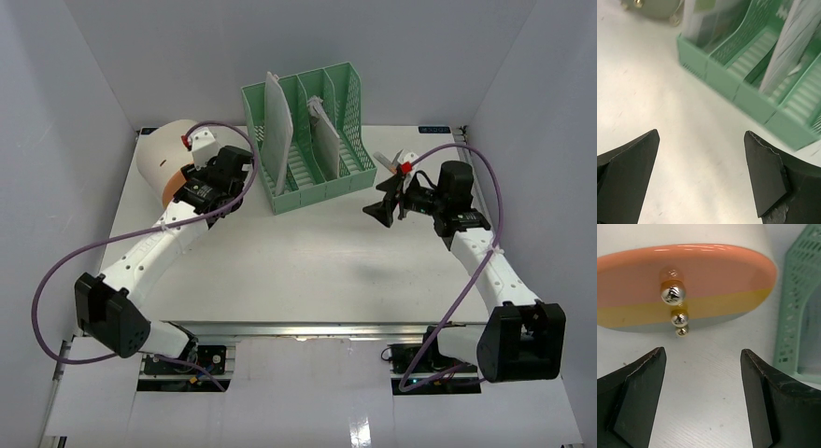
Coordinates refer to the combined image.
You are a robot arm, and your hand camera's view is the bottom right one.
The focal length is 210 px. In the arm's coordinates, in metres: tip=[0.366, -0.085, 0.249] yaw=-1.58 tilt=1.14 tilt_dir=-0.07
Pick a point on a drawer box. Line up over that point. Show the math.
Drawer box: pixel (666, 268)
Going straight down, the gripper lands at: (692, 370)
Gap right in the image: about -0.029 m
Gap up in the image: about 0.064 m
Image right, in the arm's axes = (cos(yaw), sin(yaw)) = (cos(-1.58), sin(-1.58)) = (-0.009, -1.000)
Image up, in the arm's axes = (-sin(yaw), cos(yaw)) = (1.000, -0.009)
Move = gap right * image right + gap up * image up = -0.029 * (-0.009, -1.000) + 0.064 * (1.000, -0.009) = (0.064, 0.028) m
New position = tip + move = (0.366, -0.085) + (0.064, 0.028) = (0.430, -0.057) m
Length of the move = sqrt(0.064^2 + 0.028^2) = 0.070 m
Lined up before the move (within 0.02 m)? 0.070 >= 0.02, so no
